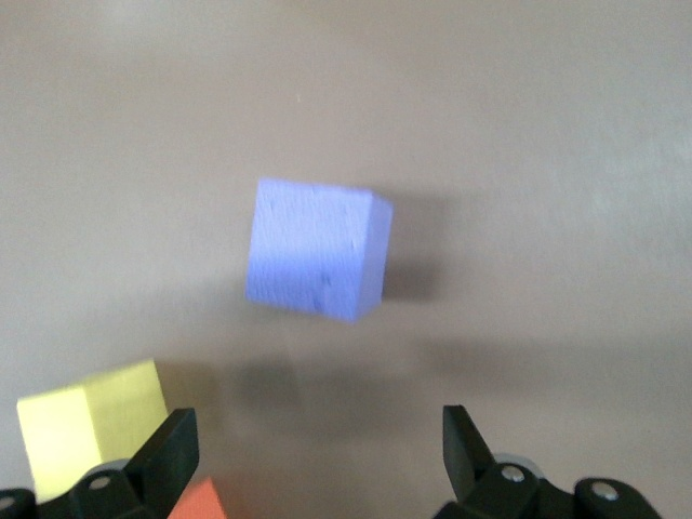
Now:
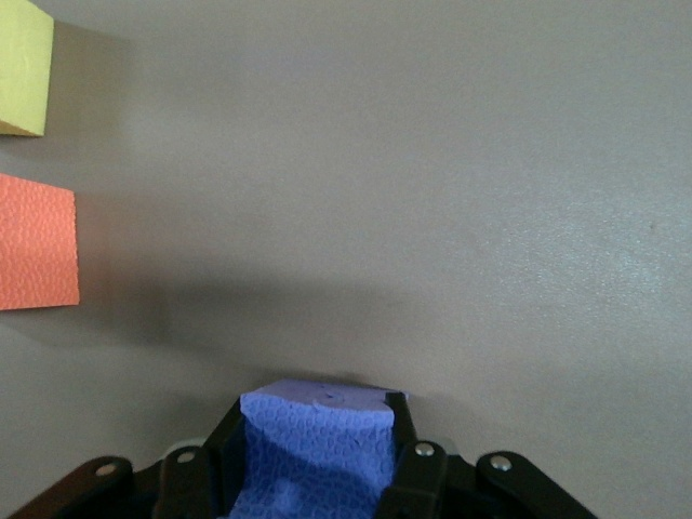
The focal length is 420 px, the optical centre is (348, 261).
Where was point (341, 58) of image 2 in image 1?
[358, 342]
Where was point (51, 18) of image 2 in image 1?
[150, 361]
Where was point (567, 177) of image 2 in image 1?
[560, 393]
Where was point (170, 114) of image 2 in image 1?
[253, 409]
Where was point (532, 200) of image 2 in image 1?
[539, 416]
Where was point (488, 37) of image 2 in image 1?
[461, 300]
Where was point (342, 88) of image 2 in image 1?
[367, 363]
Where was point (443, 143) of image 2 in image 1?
[457, 388]
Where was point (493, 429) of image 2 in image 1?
out of view
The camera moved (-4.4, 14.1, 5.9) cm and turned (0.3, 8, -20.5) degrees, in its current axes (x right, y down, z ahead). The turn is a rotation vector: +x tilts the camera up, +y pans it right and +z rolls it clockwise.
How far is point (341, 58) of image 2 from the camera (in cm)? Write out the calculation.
In image 1: (358, 342)
Lens distortion: small
With the camera's turn undone = (358, 342) rotated by (-0.3, -8, 20.5) degrees = (270, 333)
Disparity in y = 333 − 58 = 275 px
Pixels from centre = 333 − 261 = 72 px
Depth = (focal length × move down − pixels from centre × move ahead) ÷ disparity = (420 × 14.1 − 72 × 5.9) ÷ 275 = (5922 − 424.8) ÷ 275 = 5497.2 ÷ 275 = 20.0 cm
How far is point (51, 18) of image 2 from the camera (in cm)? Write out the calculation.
In image 1: (150, 361)
Lens distortion: small
With the camera's turn undone = (150, 361) rotated by (-0.3, -8, 20.5) degrees = (48, 279)
Disparity in y = 279 − 18 = 261 px
Pixels from centre = 279 − 261 = 18 px
Depth = (focal length × move down − pixels from centre × move ahead) ÷ disparity = (420 × 14.1 − 18 × 5.9) ÷ 261 = (5922 − 106.2) ÷ 261 = 5815.8 ÷ 261 = 22.3 cm
